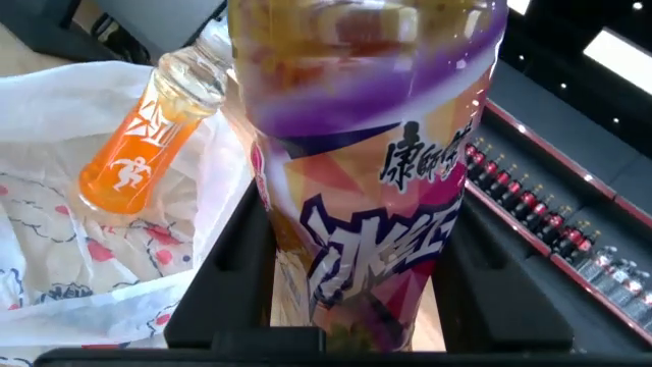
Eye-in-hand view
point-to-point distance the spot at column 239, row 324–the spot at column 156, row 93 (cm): 27.6
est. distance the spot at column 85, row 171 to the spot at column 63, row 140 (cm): 6.2
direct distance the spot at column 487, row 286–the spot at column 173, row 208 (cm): 38.8
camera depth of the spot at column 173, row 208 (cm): 39.6
